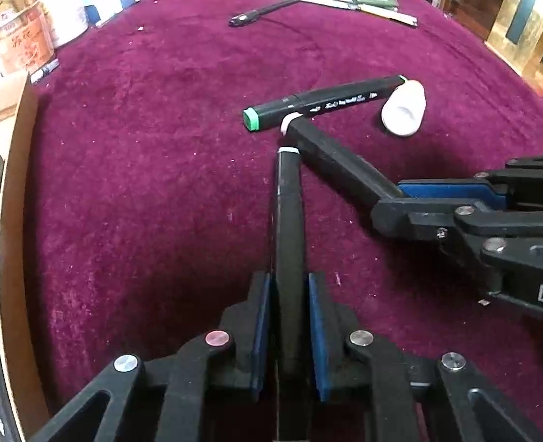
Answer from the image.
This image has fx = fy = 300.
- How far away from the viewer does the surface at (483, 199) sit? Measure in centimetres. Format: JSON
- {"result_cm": 11}
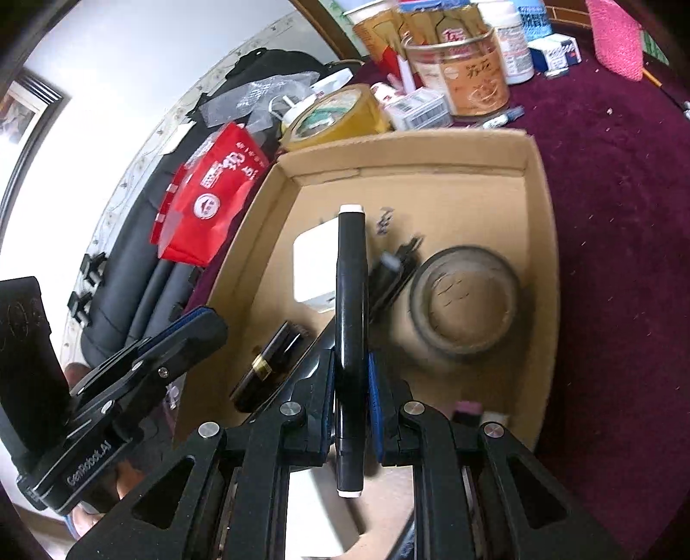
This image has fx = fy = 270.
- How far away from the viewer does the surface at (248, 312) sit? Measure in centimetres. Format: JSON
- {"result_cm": 21}
